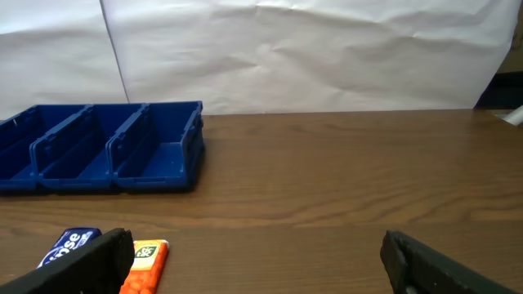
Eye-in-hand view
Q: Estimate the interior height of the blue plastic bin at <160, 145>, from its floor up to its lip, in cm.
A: 8 centimetres.
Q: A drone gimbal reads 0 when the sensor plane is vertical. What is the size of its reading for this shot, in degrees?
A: 30 deg.
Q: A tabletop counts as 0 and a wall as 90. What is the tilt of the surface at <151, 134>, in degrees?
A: 89 deg.
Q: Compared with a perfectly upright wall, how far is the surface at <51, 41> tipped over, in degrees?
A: 1 deg.
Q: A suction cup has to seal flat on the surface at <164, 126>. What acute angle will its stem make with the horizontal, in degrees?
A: 3 deg.
